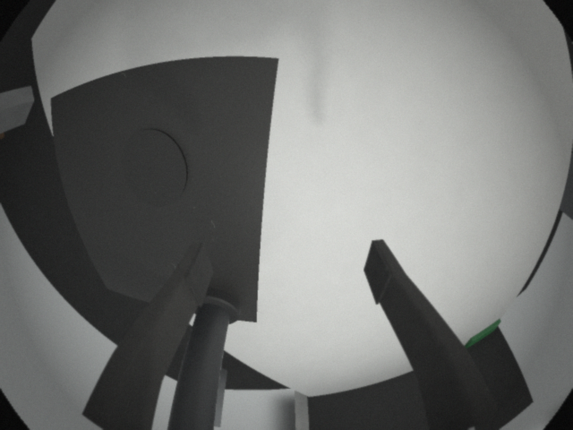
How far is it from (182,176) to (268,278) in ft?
0.603

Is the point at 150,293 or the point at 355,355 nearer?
the point at 150,293

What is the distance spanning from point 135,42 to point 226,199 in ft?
0.726

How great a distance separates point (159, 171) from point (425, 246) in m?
0.383

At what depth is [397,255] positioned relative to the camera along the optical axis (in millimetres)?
280

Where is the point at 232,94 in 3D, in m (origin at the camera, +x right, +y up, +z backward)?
(-0.052, 0.115, -0.172)

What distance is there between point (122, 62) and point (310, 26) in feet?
0.684

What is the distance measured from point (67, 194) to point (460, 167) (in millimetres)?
615

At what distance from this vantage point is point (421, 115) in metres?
0.178

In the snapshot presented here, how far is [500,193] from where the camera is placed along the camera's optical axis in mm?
224

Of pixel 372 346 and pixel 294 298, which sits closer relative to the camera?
pixel 294 298

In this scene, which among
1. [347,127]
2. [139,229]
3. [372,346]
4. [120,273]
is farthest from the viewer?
[372,346]

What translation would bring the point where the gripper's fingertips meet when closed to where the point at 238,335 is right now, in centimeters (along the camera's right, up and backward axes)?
(-10.6, -23.9, -28.3)

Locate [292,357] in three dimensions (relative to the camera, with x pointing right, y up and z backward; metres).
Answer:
(0.016, -0.382, -0.466)

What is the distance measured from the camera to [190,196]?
226mm

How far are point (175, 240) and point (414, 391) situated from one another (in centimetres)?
121.2

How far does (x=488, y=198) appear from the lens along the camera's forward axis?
9.04 inches

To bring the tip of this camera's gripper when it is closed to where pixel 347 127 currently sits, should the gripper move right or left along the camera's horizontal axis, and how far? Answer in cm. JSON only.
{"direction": "right", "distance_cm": 6.1}

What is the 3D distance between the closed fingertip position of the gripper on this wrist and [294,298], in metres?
0.240

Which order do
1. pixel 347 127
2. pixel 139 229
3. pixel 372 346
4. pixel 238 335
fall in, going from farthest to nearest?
pixel 372 346
pixel 238 335
pixel 139 229
pixel 347 127

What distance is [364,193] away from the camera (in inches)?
8.97

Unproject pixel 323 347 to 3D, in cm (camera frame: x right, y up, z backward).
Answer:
(9.1, -32.2, -43.2)

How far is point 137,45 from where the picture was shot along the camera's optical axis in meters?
0.130

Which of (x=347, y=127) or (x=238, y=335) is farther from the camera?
(x=238, y=335)

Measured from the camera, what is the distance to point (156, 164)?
0.200 meters

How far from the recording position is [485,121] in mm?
170
